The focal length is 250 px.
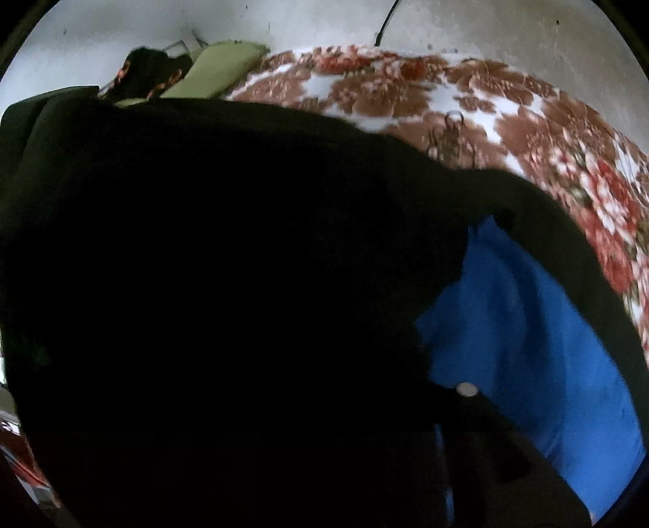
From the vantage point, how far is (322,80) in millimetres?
443

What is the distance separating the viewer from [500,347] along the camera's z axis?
148 millimetres

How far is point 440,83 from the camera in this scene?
381 mm

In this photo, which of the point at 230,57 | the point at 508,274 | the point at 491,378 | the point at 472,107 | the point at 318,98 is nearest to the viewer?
the point at 491,378

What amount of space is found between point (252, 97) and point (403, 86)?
1.141 feet

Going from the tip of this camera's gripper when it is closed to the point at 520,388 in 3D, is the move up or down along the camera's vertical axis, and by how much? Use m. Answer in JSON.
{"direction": "down", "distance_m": 0.057}

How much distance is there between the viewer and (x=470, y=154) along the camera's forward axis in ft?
0.97

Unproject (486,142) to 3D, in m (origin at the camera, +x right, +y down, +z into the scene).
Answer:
(0.261, -0.192, 0.303)

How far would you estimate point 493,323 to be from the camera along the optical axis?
0.16 meters

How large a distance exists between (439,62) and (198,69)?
59.2 cm

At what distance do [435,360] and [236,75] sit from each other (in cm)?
75.7

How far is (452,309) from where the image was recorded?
0.17m

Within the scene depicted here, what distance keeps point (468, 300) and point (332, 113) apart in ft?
1.24

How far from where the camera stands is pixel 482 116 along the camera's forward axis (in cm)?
32.1

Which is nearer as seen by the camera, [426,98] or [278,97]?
[426,98]

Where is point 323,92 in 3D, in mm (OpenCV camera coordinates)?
(-3, -344, 423)

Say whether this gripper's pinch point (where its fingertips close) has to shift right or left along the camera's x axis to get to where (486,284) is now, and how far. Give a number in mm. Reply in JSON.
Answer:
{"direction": "right", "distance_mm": 133}

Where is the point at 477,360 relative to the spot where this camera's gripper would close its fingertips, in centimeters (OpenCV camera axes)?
(11.1, 3.6, 1.8)

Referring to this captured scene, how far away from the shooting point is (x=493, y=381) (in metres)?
0.14

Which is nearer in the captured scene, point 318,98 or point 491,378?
point 491,378

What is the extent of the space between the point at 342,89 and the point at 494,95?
12.51 inches

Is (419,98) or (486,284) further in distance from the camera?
(419,98)

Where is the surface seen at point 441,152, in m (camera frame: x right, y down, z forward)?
(0.166, -0.156, 0.303)

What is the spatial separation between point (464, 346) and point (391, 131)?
0.32 meters

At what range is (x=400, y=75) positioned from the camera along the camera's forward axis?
413 mm

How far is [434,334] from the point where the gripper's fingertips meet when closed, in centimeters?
9.0

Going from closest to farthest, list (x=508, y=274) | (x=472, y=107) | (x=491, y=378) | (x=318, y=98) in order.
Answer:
(x=491, y=378) → (x=508, y=274) → (x=472, y=107) → (x=318, y=98)
